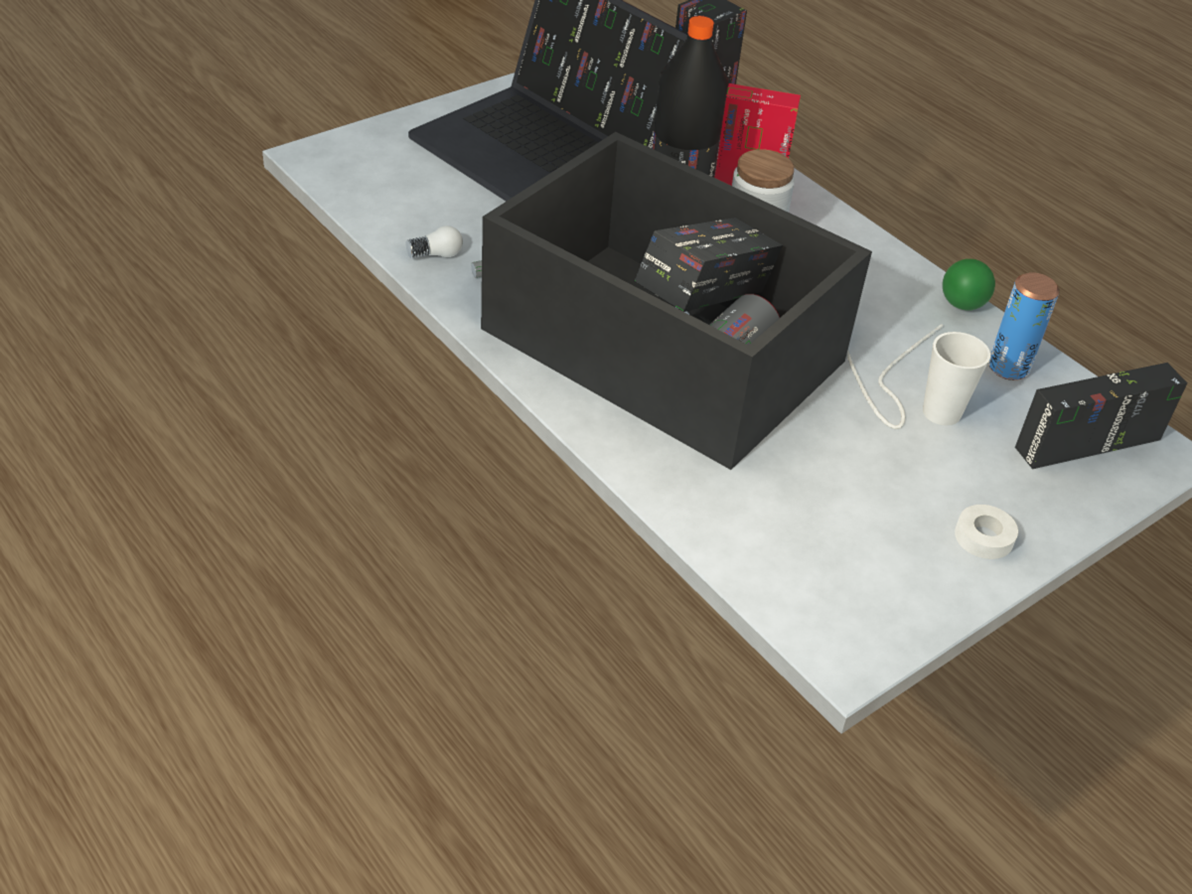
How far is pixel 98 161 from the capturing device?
3331 millimetres

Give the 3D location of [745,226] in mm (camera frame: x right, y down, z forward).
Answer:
(182, -268, 1713)

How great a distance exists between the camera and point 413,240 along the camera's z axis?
72.57 inches

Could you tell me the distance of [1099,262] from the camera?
3.307 meters

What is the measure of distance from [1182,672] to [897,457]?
1087 millimetres

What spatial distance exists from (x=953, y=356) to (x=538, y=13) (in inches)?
34.09

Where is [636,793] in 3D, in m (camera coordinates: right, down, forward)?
(0.062, 0.537, 2.183)

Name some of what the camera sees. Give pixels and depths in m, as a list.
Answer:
- cup (953, 375): 1.636 m

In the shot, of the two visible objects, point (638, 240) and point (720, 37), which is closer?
point (638, 240)

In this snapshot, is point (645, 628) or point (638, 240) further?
point (645, 628)

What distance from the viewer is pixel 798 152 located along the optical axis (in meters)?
3.571

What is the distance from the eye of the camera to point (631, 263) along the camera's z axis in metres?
1.887

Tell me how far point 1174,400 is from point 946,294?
0.327 meters

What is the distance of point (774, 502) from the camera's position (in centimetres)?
158.4

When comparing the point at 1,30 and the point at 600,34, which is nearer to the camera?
the point at 600,34

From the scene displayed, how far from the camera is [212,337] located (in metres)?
2.898

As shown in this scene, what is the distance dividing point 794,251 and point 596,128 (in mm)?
509

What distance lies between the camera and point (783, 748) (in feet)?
7.418
